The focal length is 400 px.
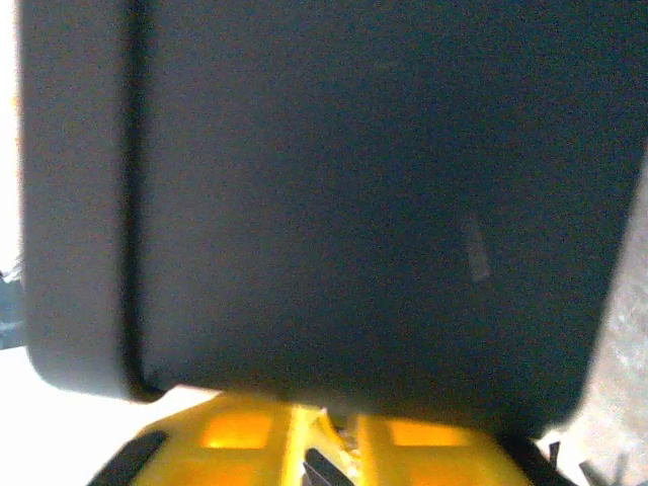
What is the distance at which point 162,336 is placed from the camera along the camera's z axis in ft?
0.21

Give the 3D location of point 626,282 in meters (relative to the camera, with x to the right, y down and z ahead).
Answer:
(0.125, 0.018, 0.164)

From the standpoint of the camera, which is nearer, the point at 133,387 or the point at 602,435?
the point at 133,387

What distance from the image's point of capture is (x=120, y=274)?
6.1cm

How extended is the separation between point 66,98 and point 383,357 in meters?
0.06

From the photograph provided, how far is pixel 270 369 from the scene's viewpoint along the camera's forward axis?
2.47 inches

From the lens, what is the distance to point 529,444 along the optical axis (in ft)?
0.20

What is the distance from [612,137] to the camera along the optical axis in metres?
0.05

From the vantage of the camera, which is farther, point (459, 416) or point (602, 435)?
point (602, 435)

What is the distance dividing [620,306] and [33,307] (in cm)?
21.6

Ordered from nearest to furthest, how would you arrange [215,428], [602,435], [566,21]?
[566,21] < [215,428] < [602,435]

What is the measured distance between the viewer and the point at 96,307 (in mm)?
62

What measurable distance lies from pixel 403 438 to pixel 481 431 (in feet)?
0.04

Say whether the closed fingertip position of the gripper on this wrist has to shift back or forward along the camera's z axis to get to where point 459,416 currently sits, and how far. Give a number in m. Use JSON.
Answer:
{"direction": "back", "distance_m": 0.031}

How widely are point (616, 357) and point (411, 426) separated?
0.698 feet

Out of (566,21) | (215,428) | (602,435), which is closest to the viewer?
(566,21)

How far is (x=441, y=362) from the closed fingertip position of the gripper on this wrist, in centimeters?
4.1

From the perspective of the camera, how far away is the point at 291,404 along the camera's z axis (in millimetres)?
70

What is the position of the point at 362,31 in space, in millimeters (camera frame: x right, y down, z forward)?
(4, -27, 51)

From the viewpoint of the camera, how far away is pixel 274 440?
62mm

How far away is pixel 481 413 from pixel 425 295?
0.02m

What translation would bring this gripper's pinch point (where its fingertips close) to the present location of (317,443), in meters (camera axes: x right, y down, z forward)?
(-0.004, 0.029, 0.030)

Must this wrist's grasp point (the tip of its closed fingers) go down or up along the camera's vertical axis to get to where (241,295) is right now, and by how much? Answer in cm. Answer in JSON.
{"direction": "up", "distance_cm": 2.7}

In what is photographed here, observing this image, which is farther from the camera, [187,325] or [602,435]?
[602,435]

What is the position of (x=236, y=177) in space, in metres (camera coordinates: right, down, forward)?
(-0.013, -0.009, 0.056)

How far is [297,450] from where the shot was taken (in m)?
0.07
